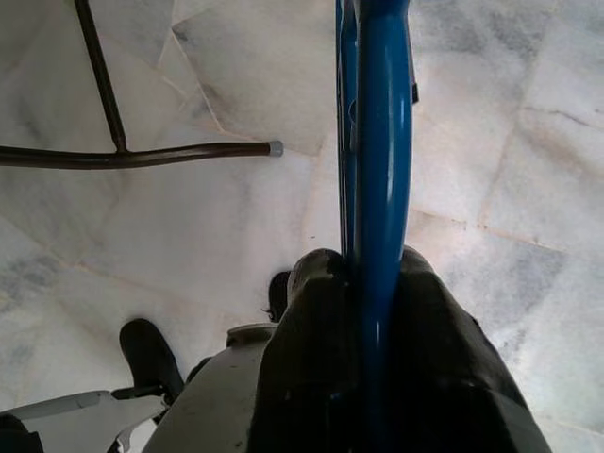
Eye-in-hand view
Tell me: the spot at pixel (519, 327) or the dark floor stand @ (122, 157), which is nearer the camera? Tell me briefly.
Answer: the dark floor stand @ (122, 157)
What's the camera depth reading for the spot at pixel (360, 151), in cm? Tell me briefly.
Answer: 6.7 centimetres or so.
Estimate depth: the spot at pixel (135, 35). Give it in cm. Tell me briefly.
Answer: 65.0 centimetres or so.
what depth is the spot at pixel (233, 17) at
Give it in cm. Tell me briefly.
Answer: Roughly 63.7 centimetres from the viewpoint.
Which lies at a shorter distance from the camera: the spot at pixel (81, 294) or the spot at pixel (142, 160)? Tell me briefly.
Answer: The spot at pixel (142, 160), I think.
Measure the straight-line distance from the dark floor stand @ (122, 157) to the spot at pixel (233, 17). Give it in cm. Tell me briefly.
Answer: About 31.8 centimetres apart.
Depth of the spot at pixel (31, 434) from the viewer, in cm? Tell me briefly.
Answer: 37.8 centimetres from the camera.
